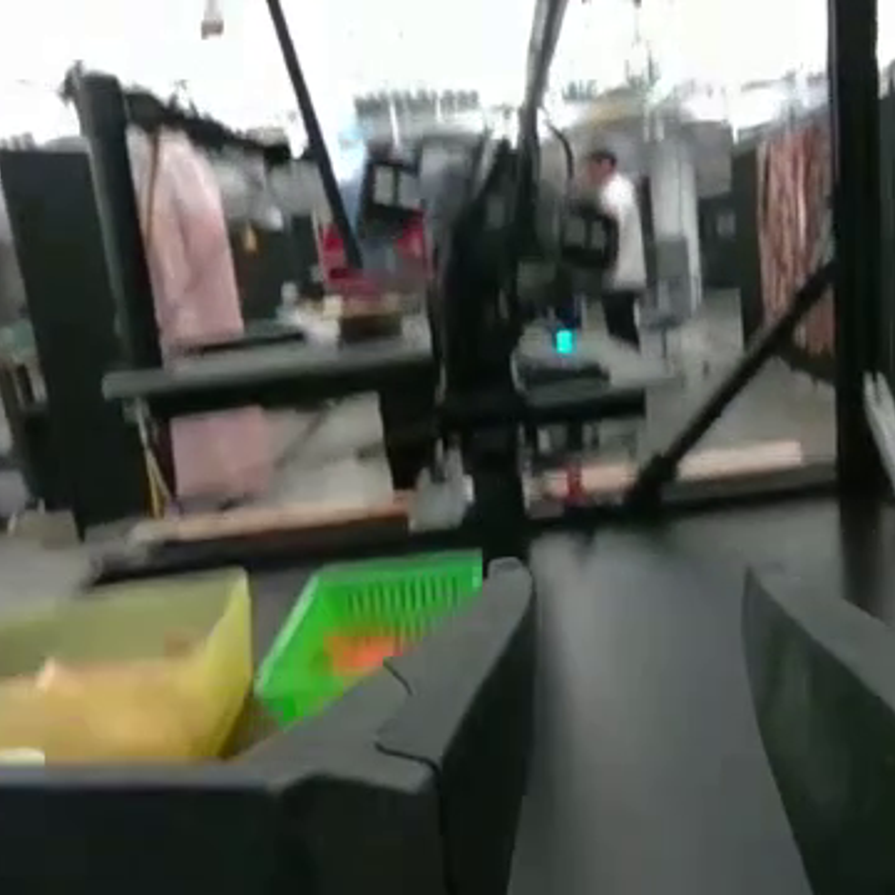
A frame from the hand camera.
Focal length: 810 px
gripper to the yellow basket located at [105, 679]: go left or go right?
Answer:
Looks like left.
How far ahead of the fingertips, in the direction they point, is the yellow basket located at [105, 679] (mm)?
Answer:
That'd be 257 millimeters.
